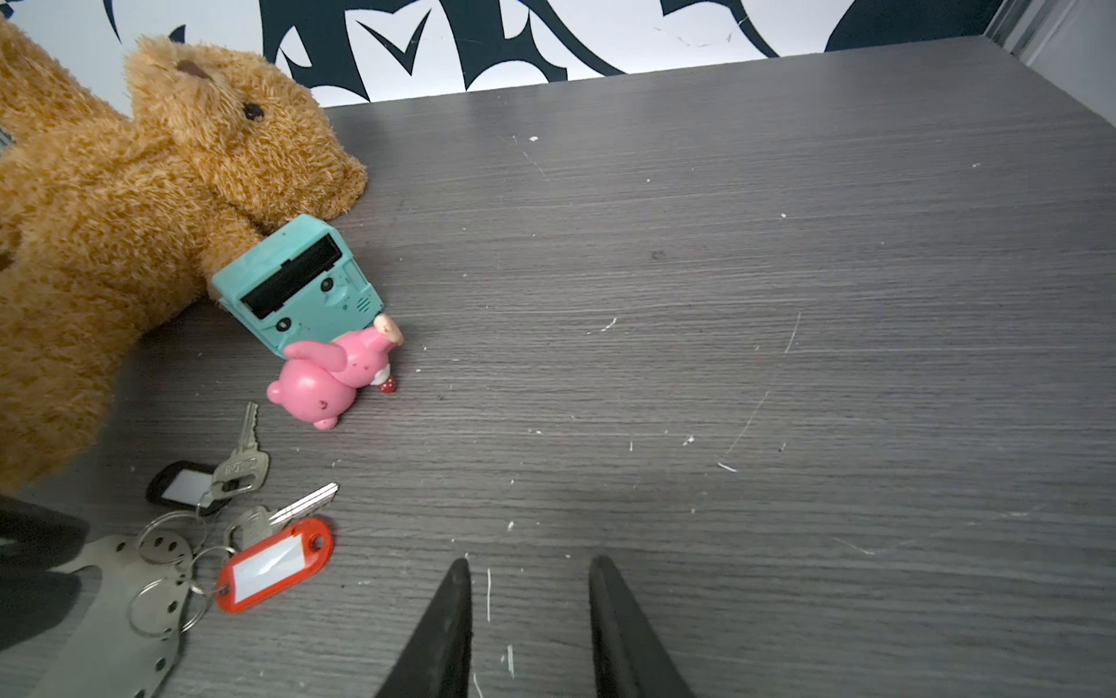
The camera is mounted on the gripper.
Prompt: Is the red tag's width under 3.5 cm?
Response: yes

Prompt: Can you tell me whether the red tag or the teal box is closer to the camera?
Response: the red tag

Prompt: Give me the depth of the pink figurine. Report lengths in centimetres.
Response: ~19.0 cm

